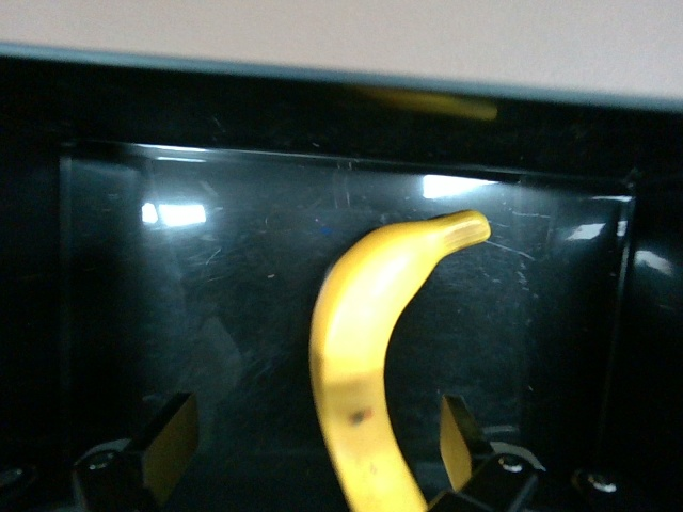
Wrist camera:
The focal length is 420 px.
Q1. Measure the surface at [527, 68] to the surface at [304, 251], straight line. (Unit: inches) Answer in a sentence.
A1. A straight line from the surface at [527, 68] to the surface at [304, 251] would be 5.8 inches long.

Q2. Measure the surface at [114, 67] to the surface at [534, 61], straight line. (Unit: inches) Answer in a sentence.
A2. A straight line from the surface at [114, 67] to the surface at [534, 61] would be 7.5 inches long.

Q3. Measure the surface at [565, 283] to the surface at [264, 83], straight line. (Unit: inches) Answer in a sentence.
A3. A straight line from the surface at [565, 283] to the surface at [264, 83] would be 7.2 inches long.

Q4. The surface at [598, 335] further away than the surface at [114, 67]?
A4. yes

